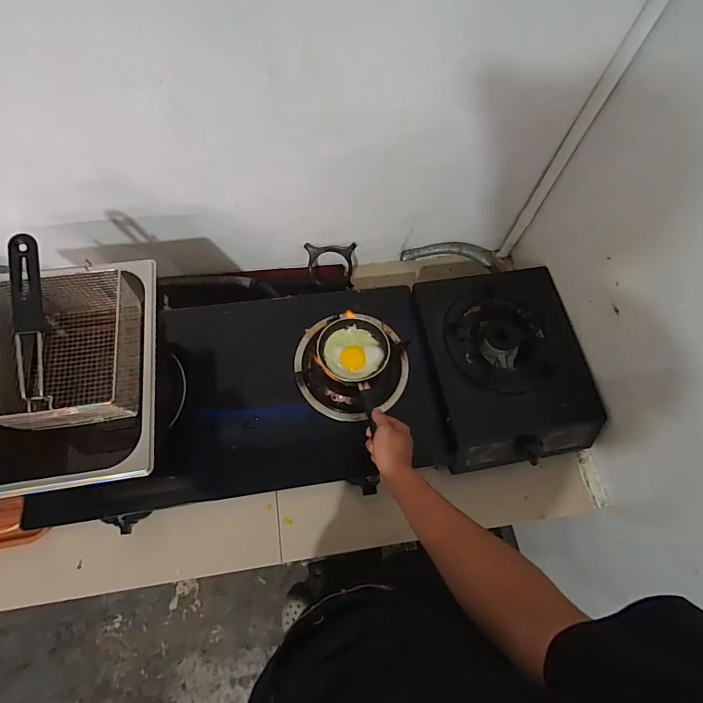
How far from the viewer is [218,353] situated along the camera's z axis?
959mm

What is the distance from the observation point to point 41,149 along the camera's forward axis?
0.632 m

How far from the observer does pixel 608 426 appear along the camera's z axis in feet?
2.560

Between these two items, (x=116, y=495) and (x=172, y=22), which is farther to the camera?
(x=116, y=495)

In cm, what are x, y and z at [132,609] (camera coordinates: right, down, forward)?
(-63.9, 75.4, 120.8)

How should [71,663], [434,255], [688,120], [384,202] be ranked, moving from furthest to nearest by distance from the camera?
[71,663]
[434,255]
[384,202]
[688,120]

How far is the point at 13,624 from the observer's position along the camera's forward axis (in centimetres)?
115.1

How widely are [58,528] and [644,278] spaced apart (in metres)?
1.051

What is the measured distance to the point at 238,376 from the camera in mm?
993

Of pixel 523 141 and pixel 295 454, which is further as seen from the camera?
pixel 295 454

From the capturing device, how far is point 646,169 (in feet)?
1.985

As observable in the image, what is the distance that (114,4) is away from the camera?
1.740 ft

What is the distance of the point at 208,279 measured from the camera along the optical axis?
90.5cm

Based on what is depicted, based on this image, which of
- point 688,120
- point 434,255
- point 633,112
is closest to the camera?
point 688,120

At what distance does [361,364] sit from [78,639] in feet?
3.928

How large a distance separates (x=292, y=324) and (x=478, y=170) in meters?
0.537

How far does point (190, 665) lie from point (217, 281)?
108.0cm

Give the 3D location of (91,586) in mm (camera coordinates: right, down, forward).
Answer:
(-451, 408, 718)

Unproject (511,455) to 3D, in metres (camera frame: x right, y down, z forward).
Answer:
(0.293, 0.191, 0.757)

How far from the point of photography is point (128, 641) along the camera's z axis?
1.179 m

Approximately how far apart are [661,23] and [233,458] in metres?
1.010

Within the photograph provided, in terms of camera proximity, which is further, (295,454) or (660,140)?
(295,454)

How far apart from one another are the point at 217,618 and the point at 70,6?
54.74 inches
